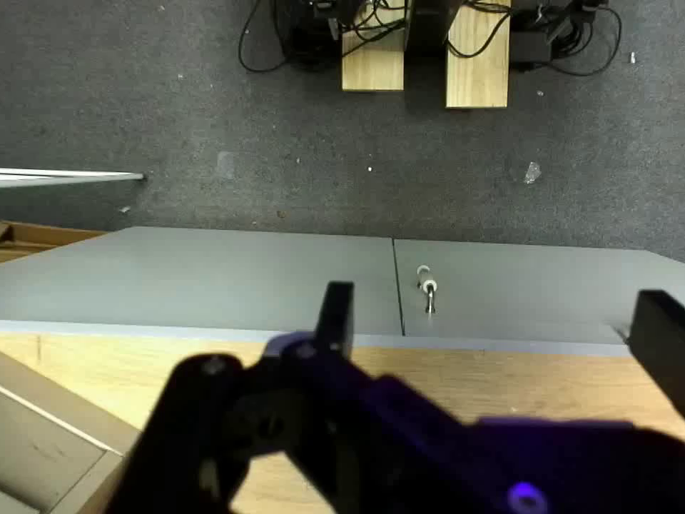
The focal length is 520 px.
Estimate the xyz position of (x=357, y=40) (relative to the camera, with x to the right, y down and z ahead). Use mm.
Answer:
(46, -625, 1515)

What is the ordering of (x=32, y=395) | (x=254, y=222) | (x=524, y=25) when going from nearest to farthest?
1. (x=32, y=395)
2. (x=524, y=25)
3. (x=254, y=222)

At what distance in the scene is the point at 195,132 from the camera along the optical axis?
1.705 metres

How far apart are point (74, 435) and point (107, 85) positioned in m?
1.490

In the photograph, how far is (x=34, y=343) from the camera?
1.744 ft

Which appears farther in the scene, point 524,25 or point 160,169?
point 160,169

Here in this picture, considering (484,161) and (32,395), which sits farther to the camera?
(484,161)

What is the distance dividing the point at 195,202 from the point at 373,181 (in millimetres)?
580

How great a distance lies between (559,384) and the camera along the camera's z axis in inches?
19.05

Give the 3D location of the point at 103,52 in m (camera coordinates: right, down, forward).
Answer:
(-0.735, -0.634, 1.692)

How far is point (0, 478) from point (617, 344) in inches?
21.84

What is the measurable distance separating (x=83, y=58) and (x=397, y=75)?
97.7cm

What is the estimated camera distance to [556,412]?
48.9 centimetres

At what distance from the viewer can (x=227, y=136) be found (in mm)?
1698

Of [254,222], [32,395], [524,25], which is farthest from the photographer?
[254,222]

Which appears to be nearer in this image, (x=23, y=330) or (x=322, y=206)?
(x=23, y=330)

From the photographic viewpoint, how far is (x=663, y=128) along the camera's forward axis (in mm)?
1547

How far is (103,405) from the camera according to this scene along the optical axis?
21.05 inches

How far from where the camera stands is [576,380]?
1.581ft

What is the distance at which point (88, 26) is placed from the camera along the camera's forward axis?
168.4 centimetres

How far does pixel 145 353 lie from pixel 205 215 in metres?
1.268

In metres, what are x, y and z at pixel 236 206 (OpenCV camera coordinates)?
(-0.340, -0.163, 1.729)
